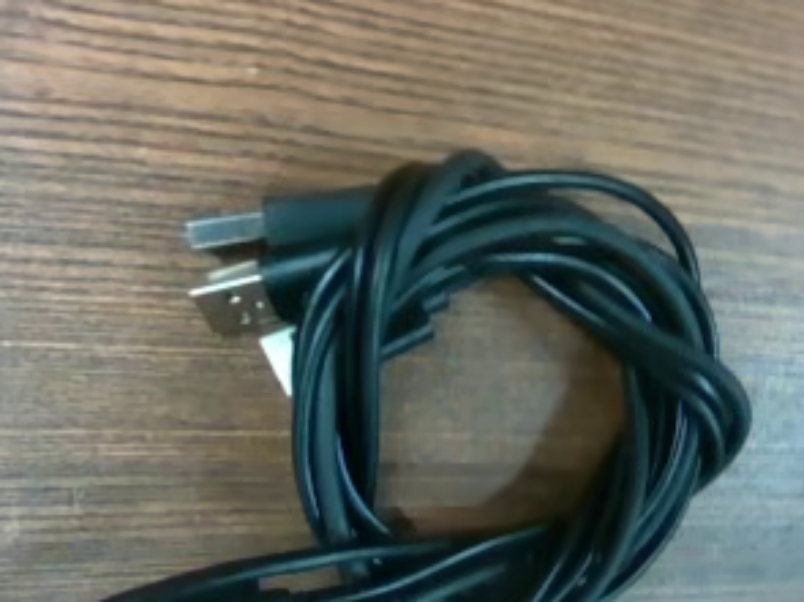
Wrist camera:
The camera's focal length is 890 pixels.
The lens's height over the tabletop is 16.6 centimetres.
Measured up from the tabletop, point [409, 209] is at 1.8 centimetres.
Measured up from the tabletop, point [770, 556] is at 0.0 centimetres.
